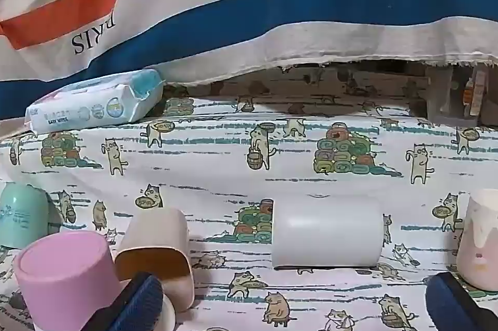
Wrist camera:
Input: From the camera's view, which side of the mint green mug should I push, left or right, to slide it toward the white paper cup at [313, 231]?
Output: Left
Input: If the mint green mug were shoved to the right across the picture, would it head toward the edge or the middle?
Output: The middle
